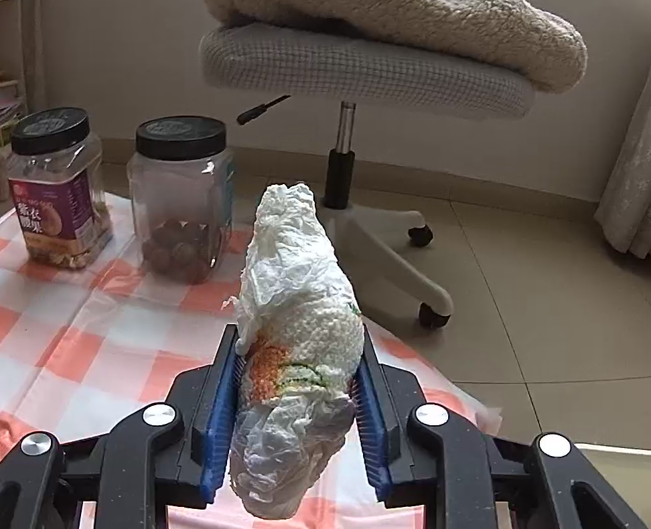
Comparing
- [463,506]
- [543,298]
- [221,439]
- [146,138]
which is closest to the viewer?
[463,506]

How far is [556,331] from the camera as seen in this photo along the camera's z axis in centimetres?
83.8

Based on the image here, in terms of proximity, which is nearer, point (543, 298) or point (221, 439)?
point (221, 439)

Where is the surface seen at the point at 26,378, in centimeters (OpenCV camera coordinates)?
(-26.0, 10.7, 28.5)

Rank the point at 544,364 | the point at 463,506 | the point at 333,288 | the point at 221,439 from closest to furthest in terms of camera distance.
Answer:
the point at 463,506
the point at 221,439
the point at 333,288
the point at 544,364

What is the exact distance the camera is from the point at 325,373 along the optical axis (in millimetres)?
100

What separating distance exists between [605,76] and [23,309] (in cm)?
159.5

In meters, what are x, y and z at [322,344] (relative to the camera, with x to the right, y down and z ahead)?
(-0.001, 0.020, 0.102)

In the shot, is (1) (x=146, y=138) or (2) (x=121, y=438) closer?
(2) (x=121, y=438)

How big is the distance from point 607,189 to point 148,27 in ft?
5.178

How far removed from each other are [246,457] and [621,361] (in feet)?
3.263

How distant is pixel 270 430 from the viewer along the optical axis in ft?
0.305

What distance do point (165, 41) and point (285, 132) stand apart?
0.475 meters

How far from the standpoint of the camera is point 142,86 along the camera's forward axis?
1.118 meters

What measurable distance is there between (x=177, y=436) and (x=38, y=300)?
0.399m

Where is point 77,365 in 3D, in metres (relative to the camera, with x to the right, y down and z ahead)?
(-0.217, 0.093, 0.311)

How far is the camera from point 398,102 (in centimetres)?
45.9

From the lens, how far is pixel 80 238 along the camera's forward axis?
15.68 inches

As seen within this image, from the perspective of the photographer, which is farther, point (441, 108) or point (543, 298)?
point (543, 298)

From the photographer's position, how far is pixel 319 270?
4.38 inches

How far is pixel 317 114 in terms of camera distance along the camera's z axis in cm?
120.7

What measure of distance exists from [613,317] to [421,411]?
3.642ft

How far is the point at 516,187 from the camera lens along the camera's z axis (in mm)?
1286
